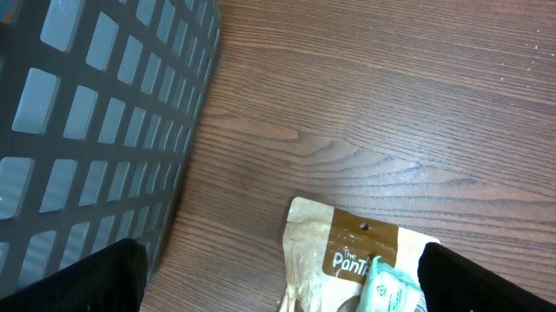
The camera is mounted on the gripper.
Range to pixel (56,209)?
[1] 20 cm
[2] 29 cm
[3] 9 cm
[4] 14 cm
4
From this vantage point, how far off is pixel (237,109)?
[1] 32 cm
[2] 16 cm
[3] 8 cm
[4] 4 cm
1
Depth to pixel (141,230), please.
[1] 23 cm
[2] 12 cm
1
Depth difference? pixel (162,177) vs. pixel (38,192).
[1] 12 cm
[2] 24 cm
[3] 6 cm
1
Tell me the distance from the viewpoint to pixel (519,162).
[1] 28 cm
[2] 60 cm
1
Give the depth of pixel (219,162) relative to the camera.
[1] 15 cm
[2] 32 cm
2
